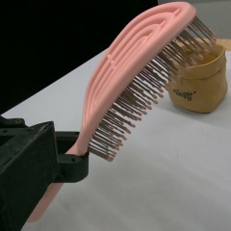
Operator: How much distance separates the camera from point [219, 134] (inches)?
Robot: 9.8 in
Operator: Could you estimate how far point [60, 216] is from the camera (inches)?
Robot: 9.6 in
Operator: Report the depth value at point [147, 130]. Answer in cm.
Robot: 30.3 cm
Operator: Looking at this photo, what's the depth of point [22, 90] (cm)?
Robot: 125.9 cm
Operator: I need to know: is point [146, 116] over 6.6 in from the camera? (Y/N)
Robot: Y
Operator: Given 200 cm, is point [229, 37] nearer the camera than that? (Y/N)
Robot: Y
